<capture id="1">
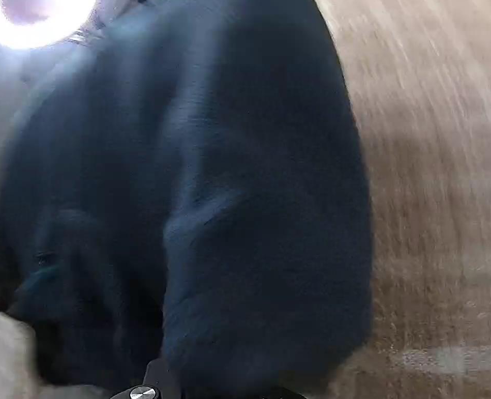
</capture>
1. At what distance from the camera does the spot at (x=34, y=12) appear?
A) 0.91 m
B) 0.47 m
B)
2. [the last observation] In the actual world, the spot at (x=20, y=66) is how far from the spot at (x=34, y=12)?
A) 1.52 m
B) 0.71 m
A)
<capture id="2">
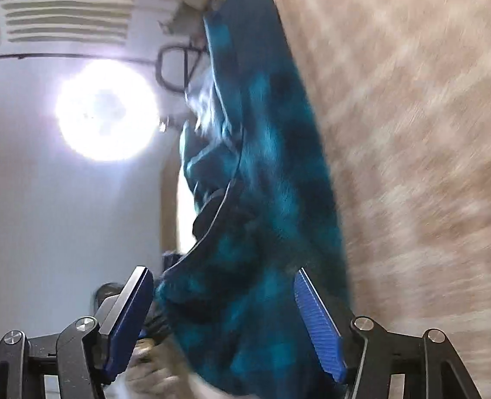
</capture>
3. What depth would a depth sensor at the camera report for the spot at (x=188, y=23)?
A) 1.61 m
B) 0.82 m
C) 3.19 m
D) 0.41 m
B)
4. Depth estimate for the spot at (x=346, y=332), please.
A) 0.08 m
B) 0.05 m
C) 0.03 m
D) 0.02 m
A)
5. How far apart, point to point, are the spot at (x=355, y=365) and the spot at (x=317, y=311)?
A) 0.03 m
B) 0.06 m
A)
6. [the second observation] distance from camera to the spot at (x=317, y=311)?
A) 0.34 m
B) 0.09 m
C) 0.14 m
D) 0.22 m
B)
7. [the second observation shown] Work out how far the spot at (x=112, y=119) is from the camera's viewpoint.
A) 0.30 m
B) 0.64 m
B)
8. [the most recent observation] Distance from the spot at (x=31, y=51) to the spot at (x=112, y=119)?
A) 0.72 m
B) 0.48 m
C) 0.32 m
A)
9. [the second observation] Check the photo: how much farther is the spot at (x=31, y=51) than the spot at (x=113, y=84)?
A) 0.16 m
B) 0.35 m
A)
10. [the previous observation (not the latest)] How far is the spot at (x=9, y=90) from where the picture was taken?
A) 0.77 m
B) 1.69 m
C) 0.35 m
B)
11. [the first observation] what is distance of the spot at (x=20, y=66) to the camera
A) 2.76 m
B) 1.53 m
B)
